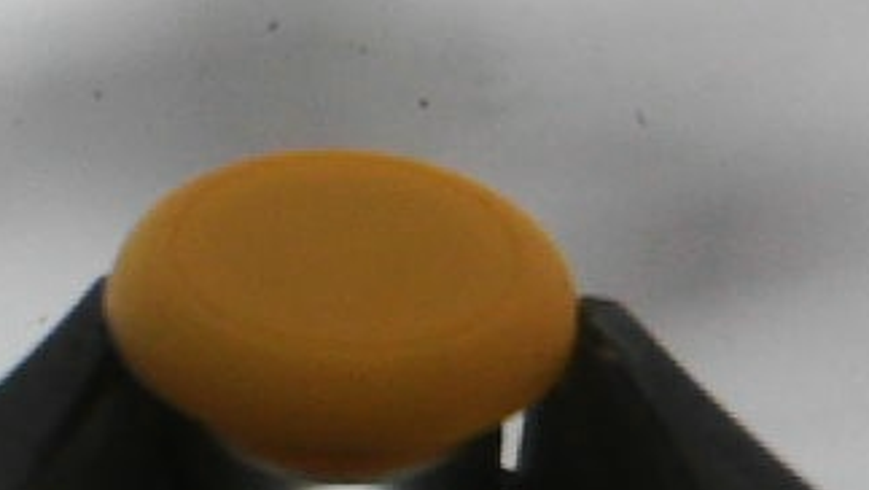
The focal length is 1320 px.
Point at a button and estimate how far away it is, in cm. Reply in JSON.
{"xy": [351, 308], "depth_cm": 10.4}
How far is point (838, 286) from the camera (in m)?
0.19
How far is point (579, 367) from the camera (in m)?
0.11
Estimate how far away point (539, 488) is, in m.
0.11
